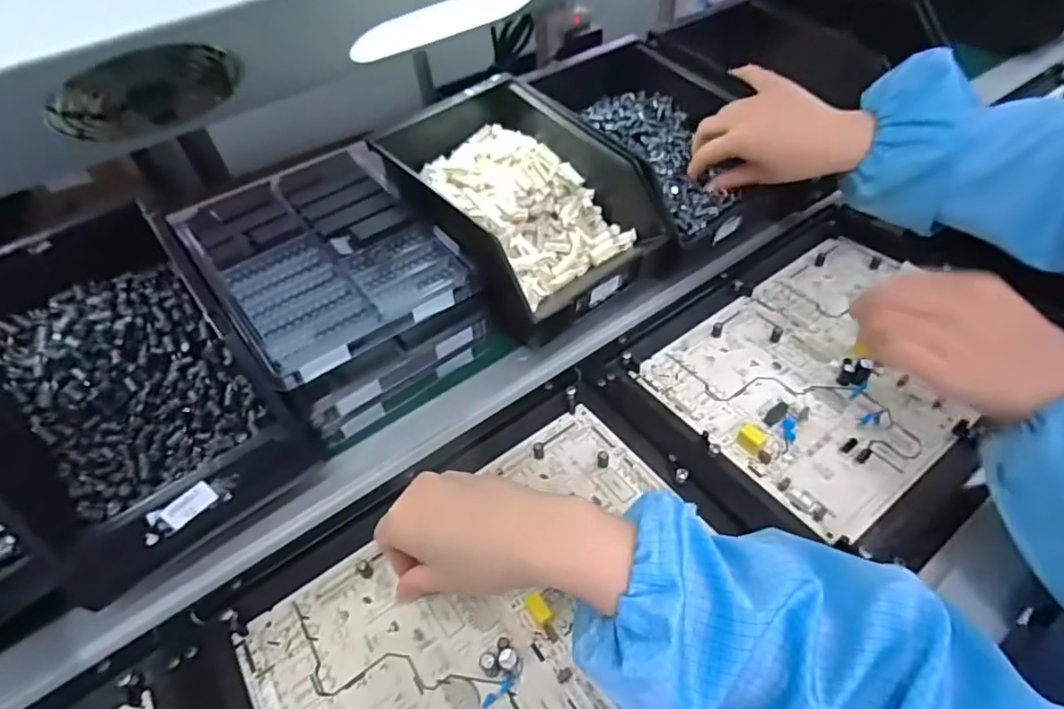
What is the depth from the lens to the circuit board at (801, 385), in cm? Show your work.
Edges: (735, 299), (917, 480)
Actual span across the line of sight ≈ 21.5 cm
Span in pixels = √((917 - 735)² + (480 - 299)²) = 257 px
Focal length ≈ 550 px
Distance from the camera = focal length × actual span / span in pixels = 550 × 21.5 / 257 = 46.0 cm
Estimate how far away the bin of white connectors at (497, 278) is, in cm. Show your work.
Edges: (430, 106), (595, 307)
Actual span across the line of sight ≈ 23.3 cm
Span in pixels = √((595 - 430)² + (307 - 106)²) = 260 px
Distance from the camera = focal length × actual span / span in pixels = 550 × 23.3 / 260 = 49.3 cm
